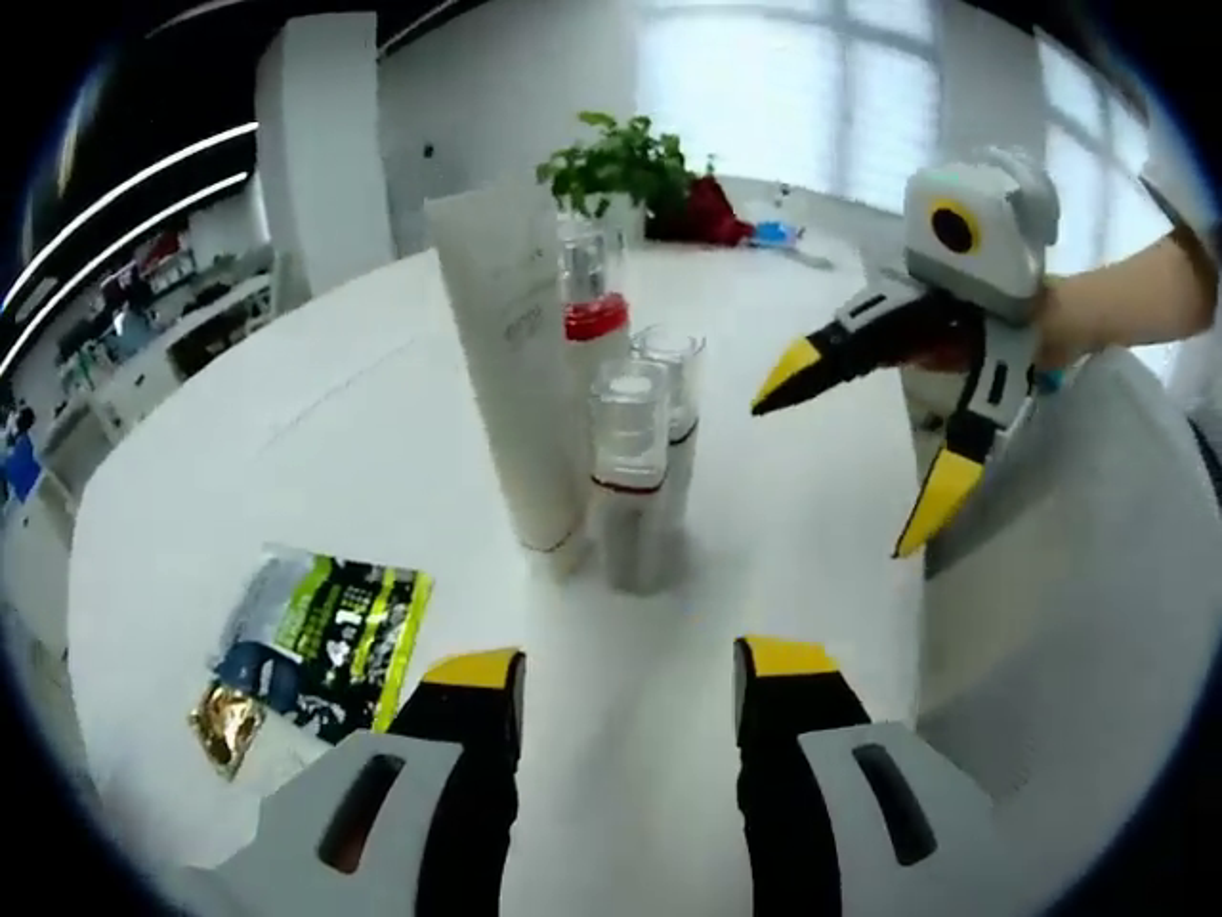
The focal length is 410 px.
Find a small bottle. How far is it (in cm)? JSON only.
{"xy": [631, 396], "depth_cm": 14.0}
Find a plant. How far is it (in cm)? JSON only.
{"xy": [634, 163], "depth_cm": 72.8}
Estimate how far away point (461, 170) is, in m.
2.324
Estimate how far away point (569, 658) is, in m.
0.183
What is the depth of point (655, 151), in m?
0.751
